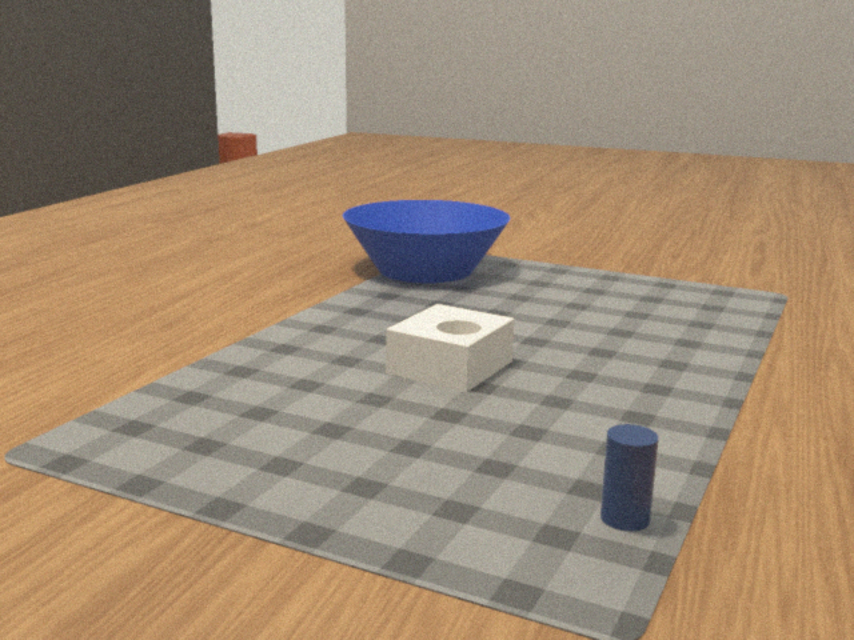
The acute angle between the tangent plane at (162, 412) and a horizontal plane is 0°.
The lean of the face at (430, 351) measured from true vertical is 0°.
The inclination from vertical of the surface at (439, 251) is 32°.
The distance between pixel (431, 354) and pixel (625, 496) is 7.9 inches.
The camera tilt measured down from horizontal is 18°.
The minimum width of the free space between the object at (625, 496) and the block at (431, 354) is 6.3 inches.
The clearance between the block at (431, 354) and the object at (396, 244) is 5.3 inches.
